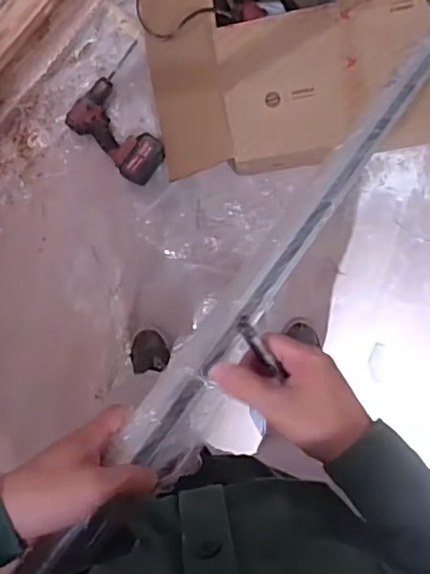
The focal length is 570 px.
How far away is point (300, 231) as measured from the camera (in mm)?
565

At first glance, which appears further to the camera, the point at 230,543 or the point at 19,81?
the point at 19,81

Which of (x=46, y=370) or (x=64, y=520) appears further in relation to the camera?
(x=46, y=370)

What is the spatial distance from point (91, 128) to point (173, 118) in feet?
0.671

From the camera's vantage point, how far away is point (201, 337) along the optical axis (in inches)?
20.20

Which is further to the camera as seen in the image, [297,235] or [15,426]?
[15,426]

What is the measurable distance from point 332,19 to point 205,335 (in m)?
0.750

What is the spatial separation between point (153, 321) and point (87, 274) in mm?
195

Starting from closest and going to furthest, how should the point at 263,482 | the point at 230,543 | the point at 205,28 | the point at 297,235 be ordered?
1. the point at 230,543
2. the point at 263,482
3. the point at 297,235
4. the point at 205,28

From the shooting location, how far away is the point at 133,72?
1.290 metres

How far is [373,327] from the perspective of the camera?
1.315m

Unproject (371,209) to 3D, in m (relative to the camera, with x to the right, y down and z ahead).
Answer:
(0.349, -0.176, 1.281)

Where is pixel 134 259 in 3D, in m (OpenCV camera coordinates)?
(-0.190, -0.067, 1.320)

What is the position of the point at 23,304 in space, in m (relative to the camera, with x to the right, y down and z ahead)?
(-0.481, 0.042, 1.399)

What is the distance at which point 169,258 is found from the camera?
4.302 ft

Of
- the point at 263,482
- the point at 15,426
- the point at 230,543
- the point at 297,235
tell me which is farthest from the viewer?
the point at 15,426

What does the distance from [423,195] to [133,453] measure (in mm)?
1039

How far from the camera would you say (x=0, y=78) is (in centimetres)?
126.3

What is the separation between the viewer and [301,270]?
1.309 meters

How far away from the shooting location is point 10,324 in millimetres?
1399

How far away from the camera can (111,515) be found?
1.428ft

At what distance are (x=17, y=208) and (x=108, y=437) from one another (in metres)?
1.032

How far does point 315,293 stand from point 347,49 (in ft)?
1.742
